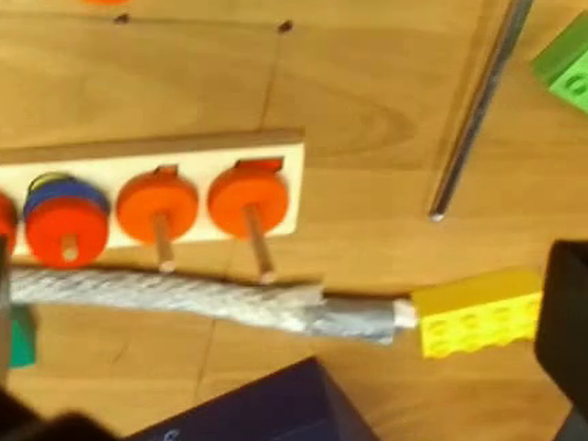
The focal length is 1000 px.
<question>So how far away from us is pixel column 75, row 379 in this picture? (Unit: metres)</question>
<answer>~0.539 metres</answer>
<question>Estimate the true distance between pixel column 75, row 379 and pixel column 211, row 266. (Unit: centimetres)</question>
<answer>~10.5 centimetres</answer>
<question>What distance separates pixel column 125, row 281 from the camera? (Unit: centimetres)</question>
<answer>~48.6 centimetres</answer>
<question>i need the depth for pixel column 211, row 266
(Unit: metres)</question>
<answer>~0.508 metres</answer>
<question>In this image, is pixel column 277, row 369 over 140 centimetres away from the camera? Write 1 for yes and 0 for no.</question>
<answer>0</answer>
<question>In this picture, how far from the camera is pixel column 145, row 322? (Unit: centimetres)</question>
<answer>~52.1 centimetres</answer>
